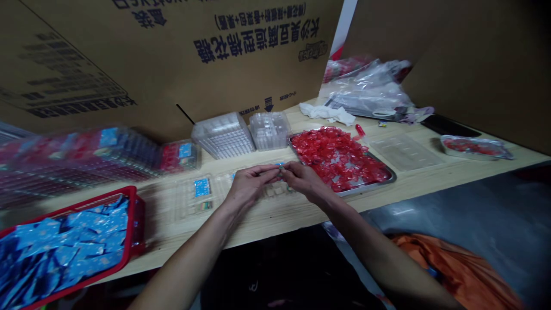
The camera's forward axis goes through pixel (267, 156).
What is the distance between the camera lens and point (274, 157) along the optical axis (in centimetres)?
45.9

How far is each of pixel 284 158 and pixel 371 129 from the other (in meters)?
0.36

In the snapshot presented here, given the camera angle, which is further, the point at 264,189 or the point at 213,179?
the point at 213,179

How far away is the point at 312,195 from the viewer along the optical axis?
0.24m

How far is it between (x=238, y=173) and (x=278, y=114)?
0.33 m

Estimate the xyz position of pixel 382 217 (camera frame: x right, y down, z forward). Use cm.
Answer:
(76.5, 53.3, 90.9)

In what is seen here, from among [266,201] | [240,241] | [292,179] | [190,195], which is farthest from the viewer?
[190,195]

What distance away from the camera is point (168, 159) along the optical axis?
0.43 metres

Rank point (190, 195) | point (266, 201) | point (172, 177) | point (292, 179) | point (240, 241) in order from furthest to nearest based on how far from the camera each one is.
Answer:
point (172, 177), point (190, 195), point (266, 201), point (240, 241), point (292, 179)

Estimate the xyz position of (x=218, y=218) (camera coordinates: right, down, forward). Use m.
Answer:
(-0.083, 0.138, 0.232)

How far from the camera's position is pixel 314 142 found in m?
0.44

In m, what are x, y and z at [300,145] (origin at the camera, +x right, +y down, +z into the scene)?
(0.107, -0.050, 0.451)

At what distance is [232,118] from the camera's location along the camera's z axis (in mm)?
413

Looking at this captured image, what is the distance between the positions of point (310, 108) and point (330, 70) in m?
0.45

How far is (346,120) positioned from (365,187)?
34.6 cm

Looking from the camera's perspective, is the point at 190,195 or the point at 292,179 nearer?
the point at 292,179

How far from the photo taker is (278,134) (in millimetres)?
424

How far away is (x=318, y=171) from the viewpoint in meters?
0.38

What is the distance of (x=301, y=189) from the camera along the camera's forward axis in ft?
0.82

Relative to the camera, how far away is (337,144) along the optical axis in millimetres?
452

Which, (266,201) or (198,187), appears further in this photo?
(198,187)

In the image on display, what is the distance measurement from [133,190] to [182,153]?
17.8cm

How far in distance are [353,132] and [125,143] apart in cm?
71.1
